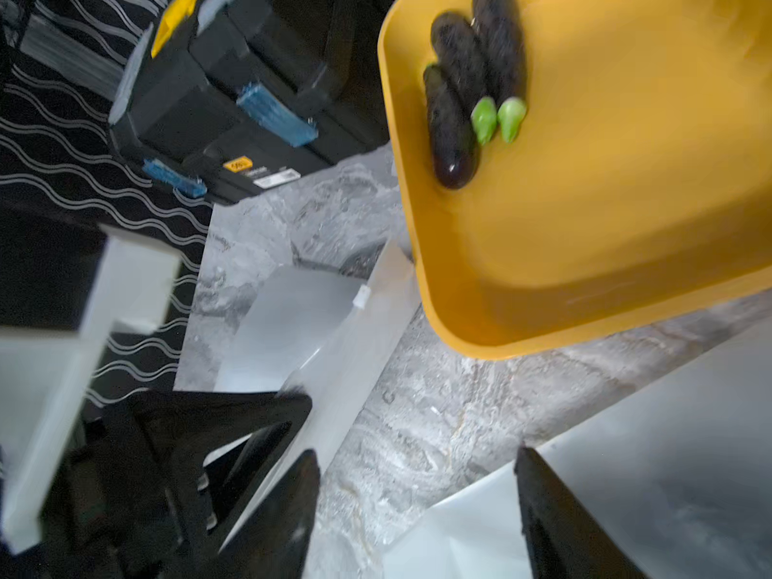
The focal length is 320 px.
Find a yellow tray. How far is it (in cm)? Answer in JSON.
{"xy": [696, 173], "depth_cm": 21.1}
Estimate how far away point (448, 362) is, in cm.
28.3
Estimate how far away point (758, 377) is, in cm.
18.0
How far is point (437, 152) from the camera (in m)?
0.29
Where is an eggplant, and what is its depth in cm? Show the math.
Pixel: (455, 151)
Edge pixels: (442, 71), (460, 187)
Span in the image = √((460 - 442)² + (187 - 71)²) = 117 px
Actual span ≈ 11.3 cm
Depth = focal length · actual span / span in the image = 320 · 11.3 / 117 = 30.9 cm
